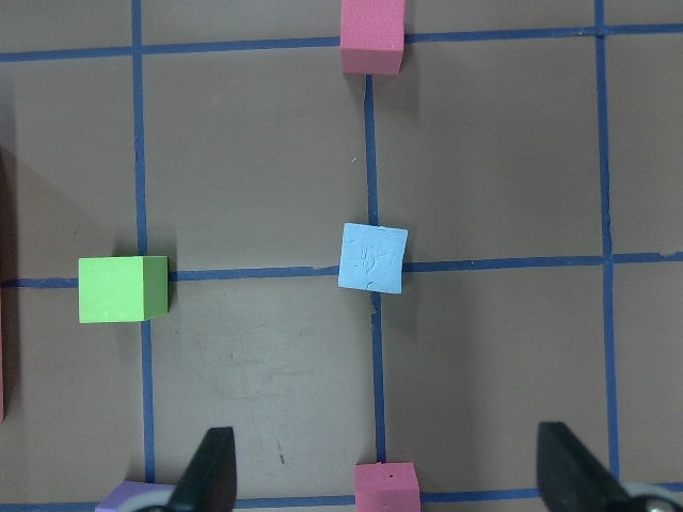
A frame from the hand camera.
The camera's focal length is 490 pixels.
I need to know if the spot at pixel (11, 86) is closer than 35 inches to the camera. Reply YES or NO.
YES

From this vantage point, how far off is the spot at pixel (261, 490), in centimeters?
51.6 centimeters

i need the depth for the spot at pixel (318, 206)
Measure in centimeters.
51.7 centimeters

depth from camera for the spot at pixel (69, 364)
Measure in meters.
0.519 meters

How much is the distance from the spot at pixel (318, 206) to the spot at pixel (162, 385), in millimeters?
249 millimeters

